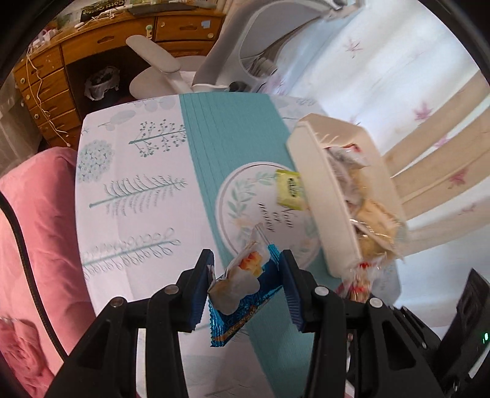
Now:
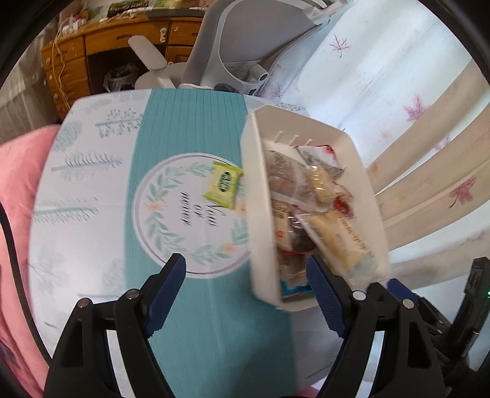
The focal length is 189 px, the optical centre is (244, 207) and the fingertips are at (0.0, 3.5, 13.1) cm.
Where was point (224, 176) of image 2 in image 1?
[290, 182]
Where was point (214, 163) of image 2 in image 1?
[277, 171]
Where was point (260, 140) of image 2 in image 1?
[320, 146]
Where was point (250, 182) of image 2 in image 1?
[312, 184]
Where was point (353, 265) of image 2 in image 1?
[394, 238]
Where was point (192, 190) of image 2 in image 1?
[266, 199]
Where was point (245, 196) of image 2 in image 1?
[306, 196]
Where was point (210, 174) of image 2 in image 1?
[274, 182]
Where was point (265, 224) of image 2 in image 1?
[344, 220]
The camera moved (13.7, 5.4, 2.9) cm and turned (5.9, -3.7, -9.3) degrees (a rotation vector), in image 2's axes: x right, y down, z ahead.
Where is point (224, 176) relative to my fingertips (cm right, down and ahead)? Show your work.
In image 1: (290, 182)
Lens distortion: small
Corrected for the turn = (290, 182) rotated by (-5.9, 3.7, 9.3) degrees = (305, 210)
Disparity in x = 305 − 224 = 81 px
Pixels from centre = 305 − 244 = 61 px
Depth = (focal length × move right − pixels from centre × move ahead) ÷ disparity = (189 × 13.7 − 61 × 2.9) ÷ 81 = (2589.3 − 176.9) ÷ 81 = 2412.4 ÷ 81 = 29.8 cm
Right of the camera = (x − centre x) × depth ÷ focal length = (224 − 244) × 29.8 ÷ 189 = -3.2 cm
Down from the camera = (y − centre y) × depth ÷ focal length = (176 − 207) × 29.8 ÷ 189 = -4.9 cm
From the fingertips = (right, down, depth) − fingertips = (-3.2, -4.9, 29.8) − (0.0, 3.5, 13.1) = (-3.2, -8.4, 16.7) cm
Between the fingers? no
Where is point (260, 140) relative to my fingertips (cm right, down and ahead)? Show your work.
In image 1: (320, 146)
Lens distortion: too large to triangulate
Estimated depth ≈ 24.6 cm
Right of the camera ≈ 2.2 cm
Down from the camera ≈ -9.2 cm
From the fingertips = (right, down, depth) − fingertips = (2.2, -9.2, 24.6) − (0.0, 3.5, 13.1) = (2.2, -12.7, 11.5) cm
Between the fingers? no
